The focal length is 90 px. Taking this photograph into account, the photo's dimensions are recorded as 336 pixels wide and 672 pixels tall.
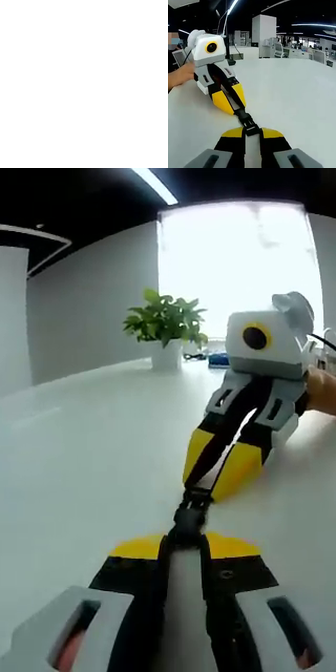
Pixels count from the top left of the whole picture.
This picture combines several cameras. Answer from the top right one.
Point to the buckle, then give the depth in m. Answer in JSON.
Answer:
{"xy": [246, 121], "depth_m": 0.140}

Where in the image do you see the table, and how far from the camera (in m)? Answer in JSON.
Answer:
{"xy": [311, 101], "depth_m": 0.202}

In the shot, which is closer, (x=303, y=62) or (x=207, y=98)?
(x=207, y=98)

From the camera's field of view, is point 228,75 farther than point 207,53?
Yes

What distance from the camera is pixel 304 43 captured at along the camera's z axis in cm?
479.6

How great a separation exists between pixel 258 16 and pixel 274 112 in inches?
210.98

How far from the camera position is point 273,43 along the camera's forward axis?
12.220ft

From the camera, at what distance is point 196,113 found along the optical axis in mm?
156

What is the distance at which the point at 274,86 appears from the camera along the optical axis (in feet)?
0.900

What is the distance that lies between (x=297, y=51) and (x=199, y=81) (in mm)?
2982

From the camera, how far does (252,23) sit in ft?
15.941

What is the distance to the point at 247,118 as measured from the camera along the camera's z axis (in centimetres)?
14.3

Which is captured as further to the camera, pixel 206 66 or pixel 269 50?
pixel 269 50

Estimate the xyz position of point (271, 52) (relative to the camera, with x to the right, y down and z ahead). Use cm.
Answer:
(84.0, -134.6, 377.1)

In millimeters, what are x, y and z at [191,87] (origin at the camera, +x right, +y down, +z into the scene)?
(-198, 10, 254)

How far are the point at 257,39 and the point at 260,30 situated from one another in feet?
1.848

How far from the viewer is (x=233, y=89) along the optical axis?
17.8 centimetres

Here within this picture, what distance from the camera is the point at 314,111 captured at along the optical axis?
0.544ft

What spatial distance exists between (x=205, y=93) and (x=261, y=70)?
0.306 m
